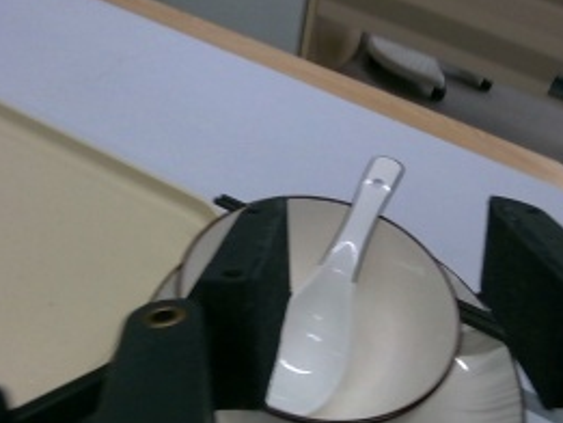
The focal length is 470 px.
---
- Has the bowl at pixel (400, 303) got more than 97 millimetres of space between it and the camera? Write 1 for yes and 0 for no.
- 1
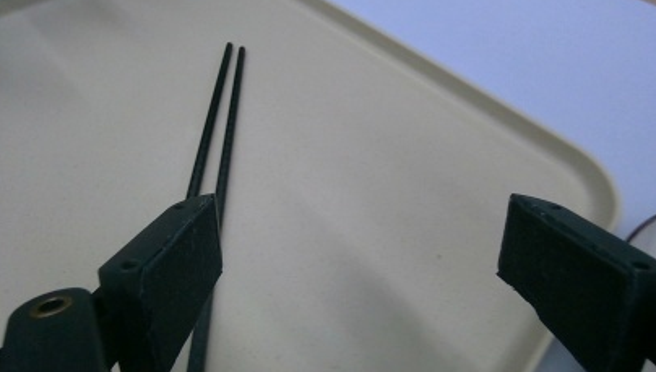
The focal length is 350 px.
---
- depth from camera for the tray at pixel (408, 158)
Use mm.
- 192 millimetres
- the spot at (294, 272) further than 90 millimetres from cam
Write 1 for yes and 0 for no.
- 1
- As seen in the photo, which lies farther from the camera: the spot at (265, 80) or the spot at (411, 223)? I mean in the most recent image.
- the spot at (265, 80)
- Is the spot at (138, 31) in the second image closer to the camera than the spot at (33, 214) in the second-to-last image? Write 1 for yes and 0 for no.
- 1
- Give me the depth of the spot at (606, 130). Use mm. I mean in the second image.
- 212 millimetres
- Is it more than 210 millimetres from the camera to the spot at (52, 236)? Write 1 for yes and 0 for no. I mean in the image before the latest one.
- 1
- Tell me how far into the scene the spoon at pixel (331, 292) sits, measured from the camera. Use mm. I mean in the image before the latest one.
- 215 millimetres
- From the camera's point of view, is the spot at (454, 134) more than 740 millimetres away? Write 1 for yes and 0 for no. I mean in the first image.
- 0
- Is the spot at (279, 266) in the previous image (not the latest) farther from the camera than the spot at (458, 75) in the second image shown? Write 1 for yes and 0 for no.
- 0
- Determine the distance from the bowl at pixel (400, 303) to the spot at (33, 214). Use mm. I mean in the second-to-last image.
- 218 millimetres
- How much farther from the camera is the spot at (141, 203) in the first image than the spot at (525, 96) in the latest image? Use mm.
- 86 millimetres
